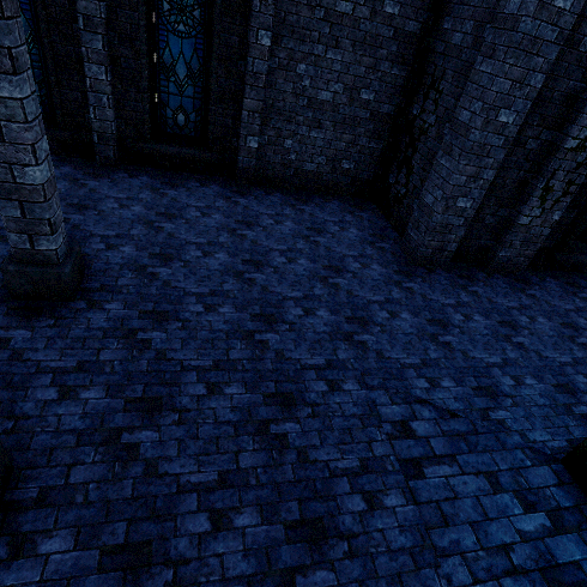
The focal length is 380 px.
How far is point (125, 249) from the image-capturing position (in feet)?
21.0

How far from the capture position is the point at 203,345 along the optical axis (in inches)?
196

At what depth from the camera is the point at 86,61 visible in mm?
7738

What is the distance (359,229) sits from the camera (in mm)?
8908

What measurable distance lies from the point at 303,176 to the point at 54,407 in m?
7.72

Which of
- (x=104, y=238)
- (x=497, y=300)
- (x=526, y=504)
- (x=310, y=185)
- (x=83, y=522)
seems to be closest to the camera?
(x=83, y=522)

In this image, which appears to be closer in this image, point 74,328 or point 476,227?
point 74,328

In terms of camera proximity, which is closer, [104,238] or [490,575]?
[490,575]

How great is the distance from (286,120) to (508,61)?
4.59 m

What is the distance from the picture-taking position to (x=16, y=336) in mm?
4550

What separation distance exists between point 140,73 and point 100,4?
45.9 inches

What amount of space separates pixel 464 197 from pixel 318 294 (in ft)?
11.1

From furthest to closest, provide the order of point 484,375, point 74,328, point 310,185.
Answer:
point 310,185
point 484,375
point 74,328

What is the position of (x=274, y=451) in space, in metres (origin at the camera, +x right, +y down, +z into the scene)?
(-0.19, 1.67, 3.93)

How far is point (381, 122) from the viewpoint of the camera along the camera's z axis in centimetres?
945

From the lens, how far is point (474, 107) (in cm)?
654

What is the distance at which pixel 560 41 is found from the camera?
591cm

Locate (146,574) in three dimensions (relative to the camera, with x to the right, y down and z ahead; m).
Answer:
(-1.15, 2.20, 2.86)

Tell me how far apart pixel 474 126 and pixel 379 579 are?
6.63 meters

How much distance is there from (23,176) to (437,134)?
23.4ft

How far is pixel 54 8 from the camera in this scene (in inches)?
293

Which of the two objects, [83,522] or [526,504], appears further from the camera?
[526,504]

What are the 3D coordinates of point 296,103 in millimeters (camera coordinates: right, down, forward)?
(82, -4149, 8868)
